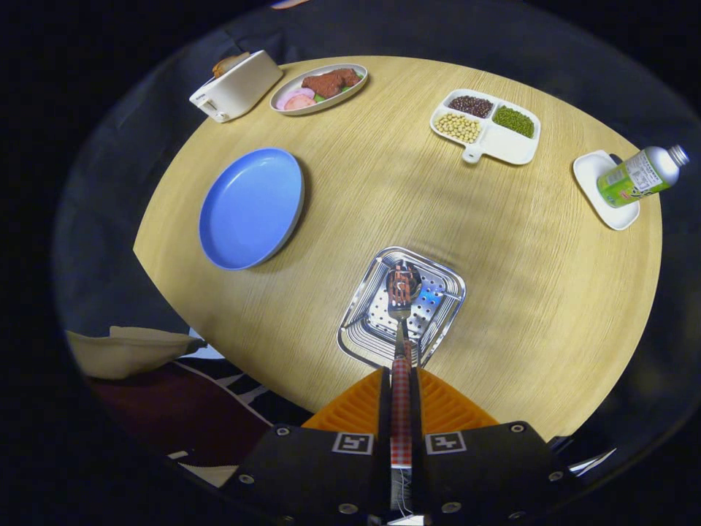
which farther the blue plate @ column 252, row 208 vs the spoon @ column 400, row 344:
The blue plate
measured distance the blue plate @ column 252, row 208 to the spoon @ column 400, row 344:
12in
the spot at column 400, row 134 camera range:
12in
the spot at column 333, row 396 to the spot at column 256, row 242 straight line:
10in
